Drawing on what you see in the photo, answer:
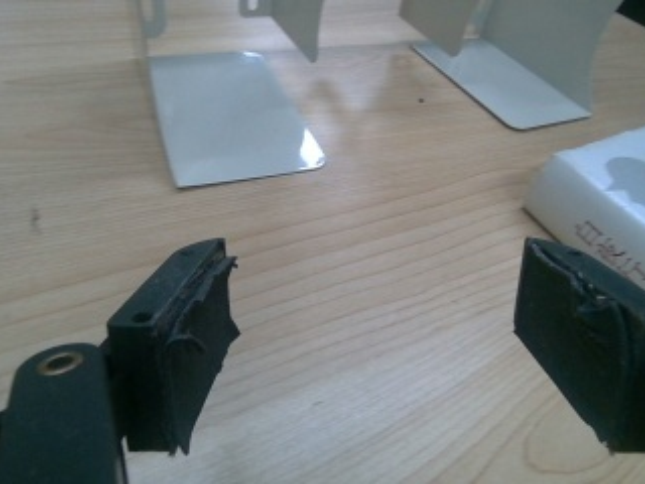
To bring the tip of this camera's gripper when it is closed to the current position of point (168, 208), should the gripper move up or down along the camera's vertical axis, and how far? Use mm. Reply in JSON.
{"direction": "up", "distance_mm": 23}

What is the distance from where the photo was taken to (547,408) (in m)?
0.170

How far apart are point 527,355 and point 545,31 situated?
0.927ft

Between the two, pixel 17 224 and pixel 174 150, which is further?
pixel 174 150

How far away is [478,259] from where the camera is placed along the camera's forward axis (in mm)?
218

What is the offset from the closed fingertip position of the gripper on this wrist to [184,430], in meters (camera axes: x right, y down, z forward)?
(-0.032, 0.021, -0.047)

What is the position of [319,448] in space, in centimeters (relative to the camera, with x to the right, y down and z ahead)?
(-0.1, 7.0, 14.8)

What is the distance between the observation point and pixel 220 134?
0.249 meters

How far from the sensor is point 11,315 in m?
0.162

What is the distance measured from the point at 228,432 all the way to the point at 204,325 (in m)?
0.086

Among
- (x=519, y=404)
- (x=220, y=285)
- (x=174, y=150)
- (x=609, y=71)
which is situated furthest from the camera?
(x=609, y=71)

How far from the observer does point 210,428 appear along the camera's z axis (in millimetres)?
147

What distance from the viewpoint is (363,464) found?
14.6 cm

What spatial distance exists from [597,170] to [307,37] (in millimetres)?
184

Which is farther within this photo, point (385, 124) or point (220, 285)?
point (385, 124)

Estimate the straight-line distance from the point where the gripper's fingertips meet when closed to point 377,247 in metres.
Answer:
0.101

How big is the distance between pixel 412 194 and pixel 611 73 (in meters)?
0.301

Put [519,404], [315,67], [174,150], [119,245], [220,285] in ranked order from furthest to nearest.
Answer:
[315,67] > [174,150] > [119,245] > [519,404] > [220,285]

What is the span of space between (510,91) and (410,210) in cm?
17.6

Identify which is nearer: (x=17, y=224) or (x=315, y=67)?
(x=17, y=224)

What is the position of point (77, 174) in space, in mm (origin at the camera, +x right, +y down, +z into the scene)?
(-120, -33, 214)

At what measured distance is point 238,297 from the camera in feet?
0.599

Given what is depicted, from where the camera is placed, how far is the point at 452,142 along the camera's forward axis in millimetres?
284

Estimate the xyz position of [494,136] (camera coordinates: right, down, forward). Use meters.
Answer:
(0.117, -0.072, 0.296)

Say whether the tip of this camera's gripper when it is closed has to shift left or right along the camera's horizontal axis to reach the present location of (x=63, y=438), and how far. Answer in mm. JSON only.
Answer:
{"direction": "left", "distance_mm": 39}

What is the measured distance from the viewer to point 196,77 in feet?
0.930

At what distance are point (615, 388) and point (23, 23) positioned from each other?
382 mm
